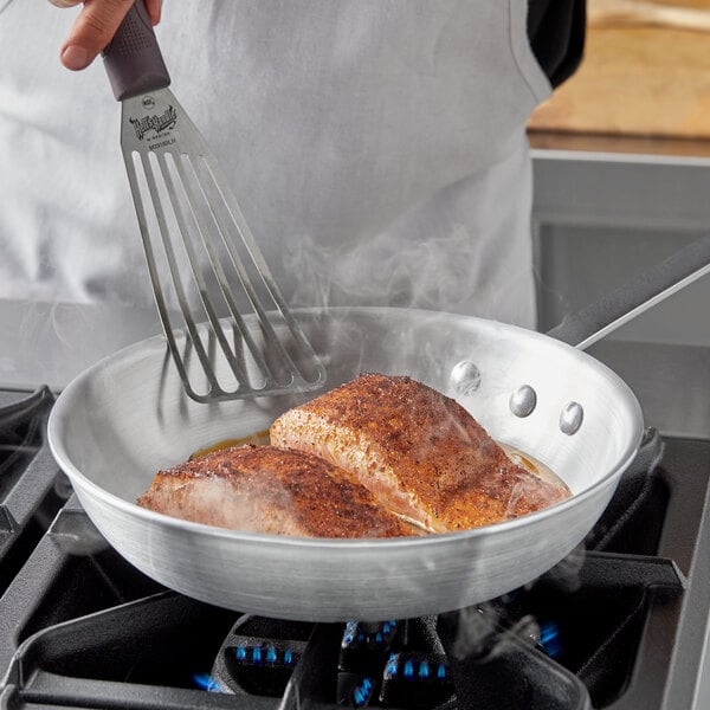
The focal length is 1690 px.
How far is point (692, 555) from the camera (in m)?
0.756
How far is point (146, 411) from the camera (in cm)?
84.4
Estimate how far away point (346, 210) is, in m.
1.084
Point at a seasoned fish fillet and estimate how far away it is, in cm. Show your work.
Pixel: (414, 452)
Opposite edges: (296, 407), (556, 502)
Size in the image = √((556 − 296)² + (502 − 407)²) = 277 px
True size ≈ 12.7 cm
Depth = focal length × true size / size in the image = 1690 × 12.7 / 277 = 77.5 cm
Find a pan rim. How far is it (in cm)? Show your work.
Pixel: (331, 543)
Opposite edges: (57, 463), (634, 453)
Size in the image = √((634 − 57)² + (463 − 453)²) = 577 px
True size ≈ 23.0 cm
Depth = focal length × true size / size in the image = 1690 × 23.0 / 577 = 67.4 cm
